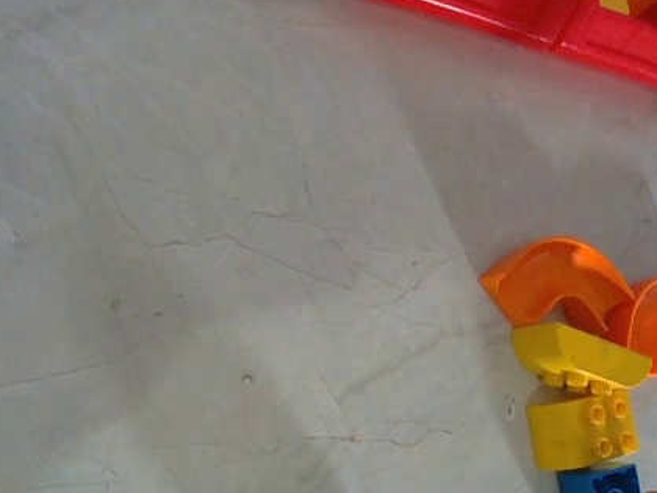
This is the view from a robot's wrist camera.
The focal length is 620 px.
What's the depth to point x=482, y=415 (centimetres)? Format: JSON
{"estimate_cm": 29.4}
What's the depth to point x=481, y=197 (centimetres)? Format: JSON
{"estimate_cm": 32.5}
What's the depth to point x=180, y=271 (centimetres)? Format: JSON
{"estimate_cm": 25.0}
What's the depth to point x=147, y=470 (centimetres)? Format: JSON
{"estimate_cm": 22.6}
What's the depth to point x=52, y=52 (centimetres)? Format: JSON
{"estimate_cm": 25.1}
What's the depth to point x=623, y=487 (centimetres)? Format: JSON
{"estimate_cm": 29.3}
